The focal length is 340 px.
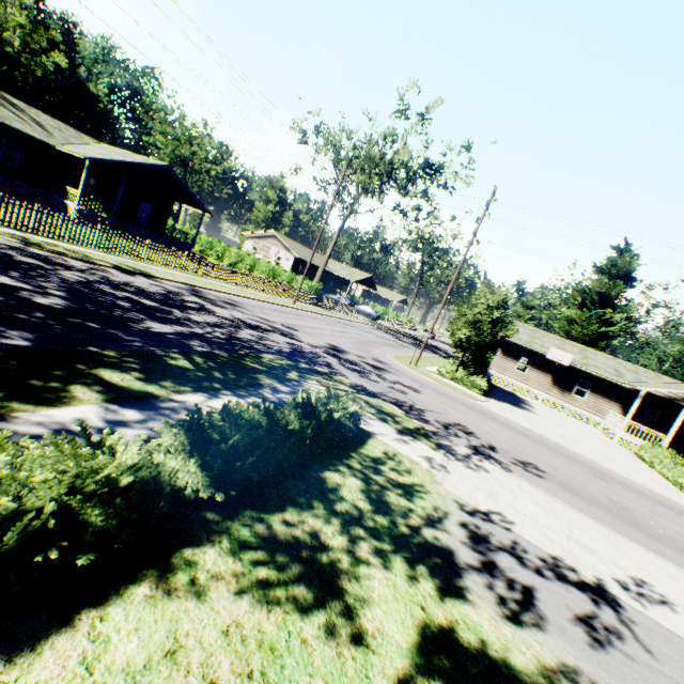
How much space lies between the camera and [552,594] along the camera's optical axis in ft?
17.3

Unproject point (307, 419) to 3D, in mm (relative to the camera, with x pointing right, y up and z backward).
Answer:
(-636, -1419, -6262)

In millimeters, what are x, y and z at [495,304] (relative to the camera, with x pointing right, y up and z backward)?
(9368, 2318, -20891)

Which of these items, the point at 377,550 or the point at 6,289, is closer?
the point at 377,550

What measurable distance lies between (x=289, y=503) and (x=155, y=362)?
4.44 meters

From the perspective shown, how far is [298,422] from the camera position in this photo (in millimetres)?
5828

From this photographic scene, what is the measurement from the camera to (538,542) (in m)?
6.63

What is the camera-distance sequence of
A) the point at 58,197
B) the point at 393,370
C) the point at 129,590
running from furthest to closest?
the point at 58,197, the point at 393,370, the point at 129,590

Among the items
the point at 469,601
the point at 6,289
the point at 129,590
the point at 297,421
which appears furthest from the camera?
the point at 6,289

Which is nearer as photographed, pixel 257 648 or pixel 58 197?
pixel 257 648

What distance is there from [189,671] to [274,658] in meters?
0.68

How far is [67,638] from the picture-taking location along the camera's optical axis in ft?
8.20

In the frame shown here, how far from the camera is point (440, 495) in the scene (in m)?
6.91

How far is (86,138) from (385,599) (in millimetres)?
41604

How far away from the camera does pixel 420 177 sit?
3762cm

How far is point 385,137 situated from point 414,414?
28.9m

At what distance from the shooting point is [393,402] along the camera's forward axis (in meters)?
12.2

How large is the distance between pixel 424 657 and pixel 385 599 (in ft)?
2.09

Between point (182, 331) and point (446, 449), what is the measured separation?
8.45m

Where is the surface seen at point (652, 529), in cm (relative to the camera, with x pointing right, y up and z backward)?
(916, -553, -1009)

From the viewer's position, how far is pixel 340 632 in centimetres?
336

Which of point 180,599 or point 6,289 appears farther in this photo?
point 6,289

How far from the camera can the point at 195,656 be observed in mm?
2699
